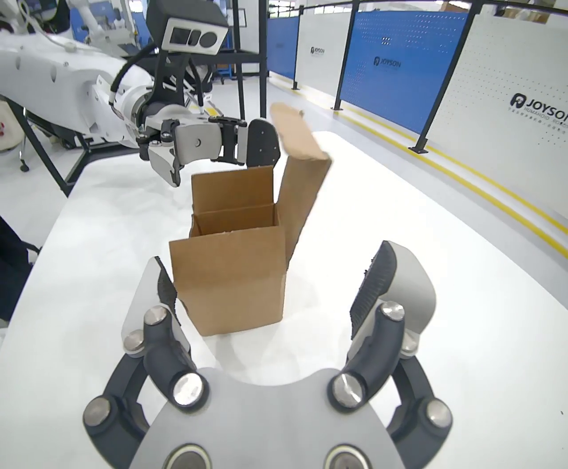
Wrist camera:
Quick one: point column 324, row 275 or point column 361, row 127, which is farther out from the camera?
point column 361, row 127
Please tell me the depth of point column 401, row 109 as seen from the camera.
1.99 m
How much extra depth does point column 408, row 97 have over point column 458, row 183?
0.30 m
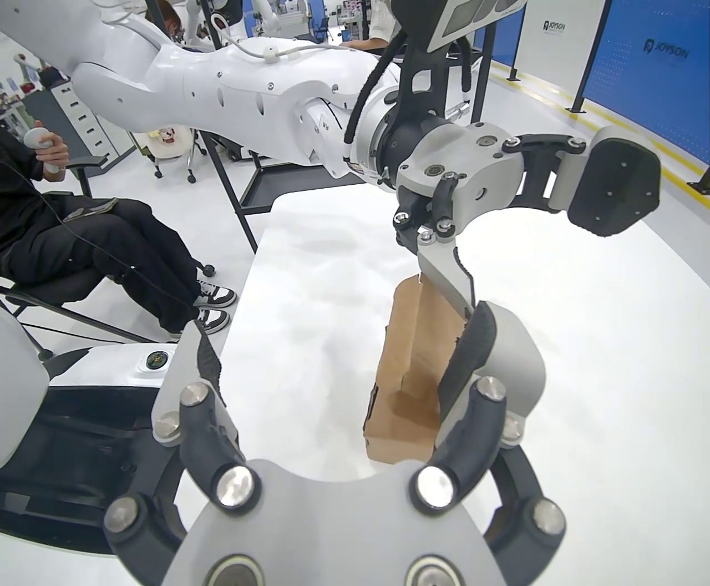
Quick one: point column 299, row 124 or point column 126, row 187, which is farther out from the camera?
point column 126, row 187
Please tell me the depth of point column 549, row 373 as seen from the camera.
0.25 m
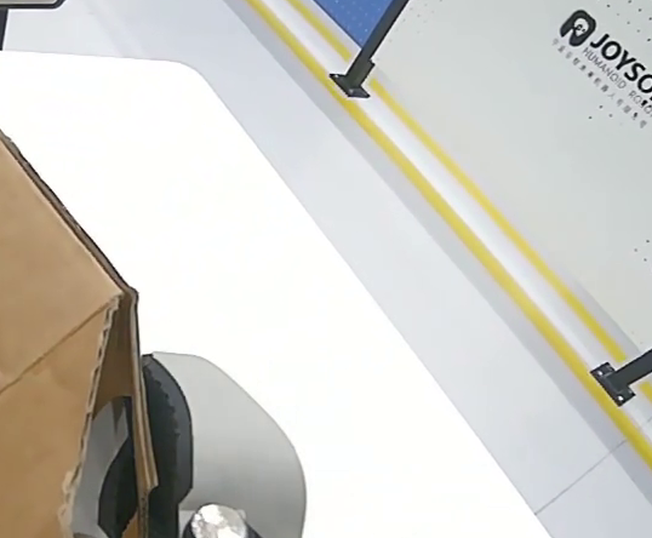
Quick one: point column 463, row 444 or point column 316, row 439, which is farther out from the camera?
point column 463, row 444
Please tell me the depth of point column 319, row 453 as seen from the camera.
0.44 m
